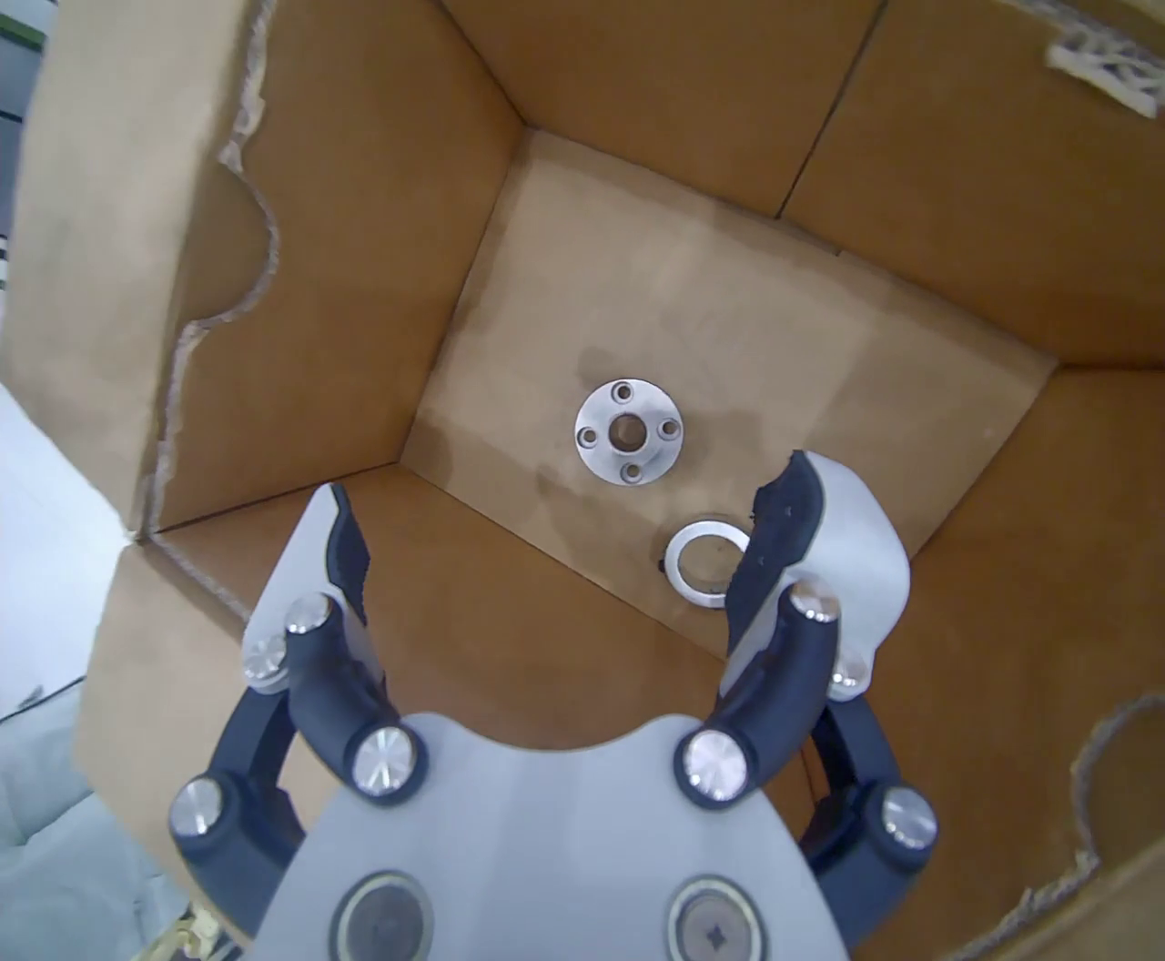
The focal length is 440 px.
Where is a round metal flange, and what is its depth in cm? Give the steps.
Pixel: (629, 429)
Opposite edges: (574, 432), (683, 432)
Apparent size = 683 - 574 = 109 px
True size ≈ 5.7 cm
Depth = focal length · true size / apparent size = 440 · 5.7 / 109 = 23.0 cm
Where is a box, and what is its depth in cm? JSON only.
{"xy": [366, 245], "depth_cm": 18.1}
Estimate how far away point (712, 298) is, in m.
0.219
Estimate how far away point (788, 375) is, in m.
0.215
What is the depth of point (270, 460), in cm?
19.2
